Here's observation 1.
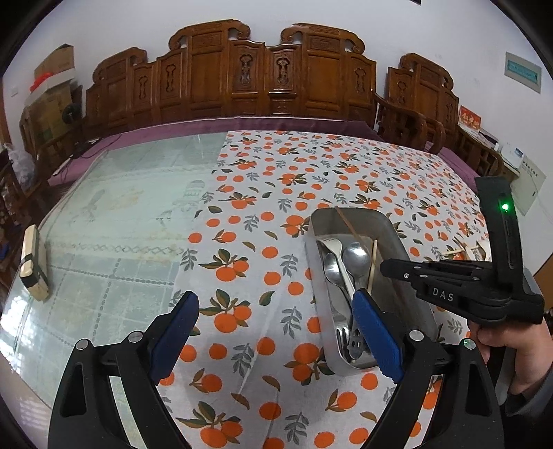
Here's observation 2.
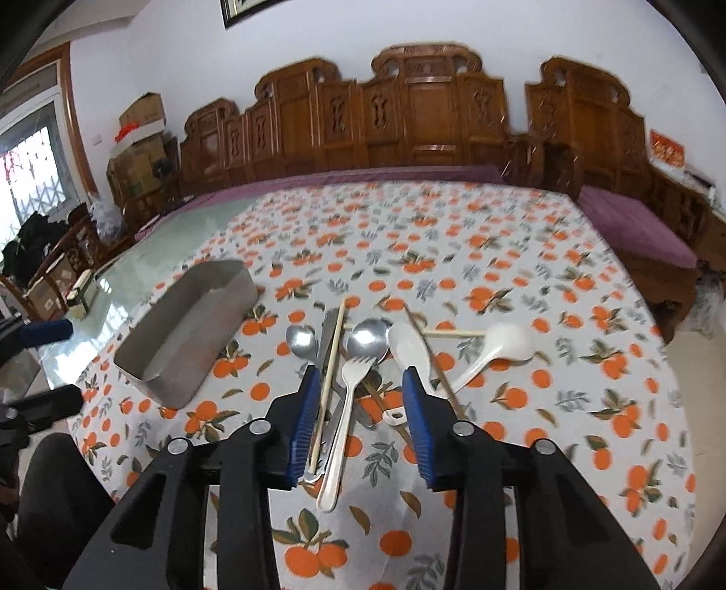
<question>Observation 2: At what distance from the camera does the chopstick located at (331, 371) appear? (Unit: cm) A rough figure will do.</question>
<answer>26</answer>
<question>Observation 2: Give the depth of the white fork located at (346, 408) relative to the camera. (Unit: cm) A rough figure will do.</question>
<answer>22</answer>
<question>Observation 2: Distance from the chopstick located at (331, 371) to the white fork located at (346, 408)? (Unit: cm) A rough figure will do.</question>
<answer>5</answer>
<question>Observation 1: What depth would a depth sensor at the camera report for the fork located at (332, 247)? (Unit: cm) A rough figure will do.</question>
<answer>28</answer>
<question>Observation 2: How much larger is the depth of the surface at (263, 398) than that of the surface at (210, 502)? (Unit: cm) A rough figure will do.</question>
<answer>8</answer>
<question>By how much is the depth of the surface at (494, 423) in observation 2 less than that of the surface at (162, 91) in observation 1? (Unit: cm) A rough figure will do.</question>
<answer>80</answer>
